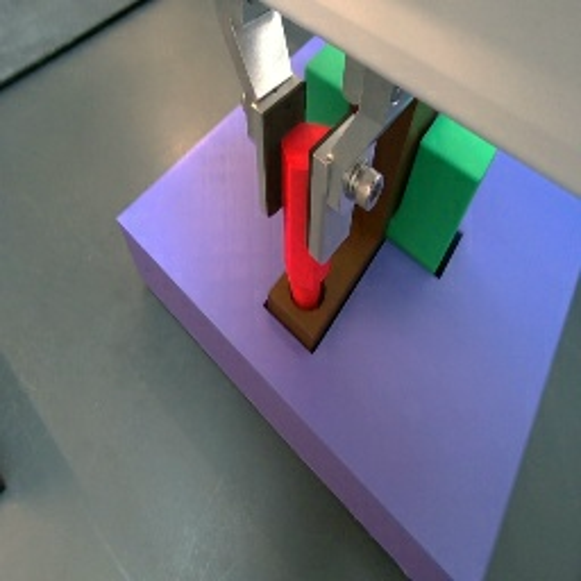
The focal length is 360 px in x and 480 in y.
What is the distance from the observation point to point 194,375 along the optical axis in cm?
23.0

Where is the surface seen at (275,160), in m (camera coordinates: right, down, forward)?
(-0.003, -0.040, 0.146)

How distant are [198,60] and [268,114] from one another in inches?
11.16

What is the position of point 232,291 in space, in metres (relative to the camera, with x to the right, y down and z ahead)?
(-0.028, 0.001, 0.194)

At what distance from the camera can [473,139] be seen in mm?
168

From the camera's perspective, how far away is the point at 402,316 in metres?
0.191

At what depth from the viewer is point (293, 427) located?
184 millimetres

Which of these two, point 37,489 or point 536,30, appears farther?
point 37,489

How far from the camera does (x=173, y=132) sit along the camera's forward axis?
0.323 meters

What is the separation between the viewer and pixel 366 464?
0.159m

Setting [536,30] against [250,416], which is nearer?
[536,30]

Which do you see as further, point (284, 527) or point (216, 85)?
point (216, 85)

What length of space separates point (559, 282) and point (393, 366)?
111 millimetres

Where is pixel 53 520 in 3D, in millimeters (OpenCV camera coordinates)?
(-128, 96, 194)

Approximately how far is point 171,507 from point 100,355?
90 mm

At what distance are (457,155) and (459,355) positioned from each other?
0.075 metres

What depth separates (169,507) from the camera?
0.199 meters

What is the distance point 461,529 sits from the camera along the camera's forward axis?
0.490 feet

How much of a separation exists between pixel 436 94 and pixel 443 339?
13.9 centimetres

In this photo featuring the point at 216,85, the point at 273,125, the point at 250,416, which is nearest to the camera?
the point at 273,125

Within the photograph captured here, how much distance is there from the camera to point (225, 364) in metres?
0.214

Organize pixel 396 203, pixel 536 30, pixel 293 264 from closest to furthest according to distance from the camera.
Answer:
1. pixel 536 30
2. pixel 293 264
3. pixel 396 203

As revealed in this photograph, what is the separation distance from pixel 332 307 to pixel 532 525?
151mm
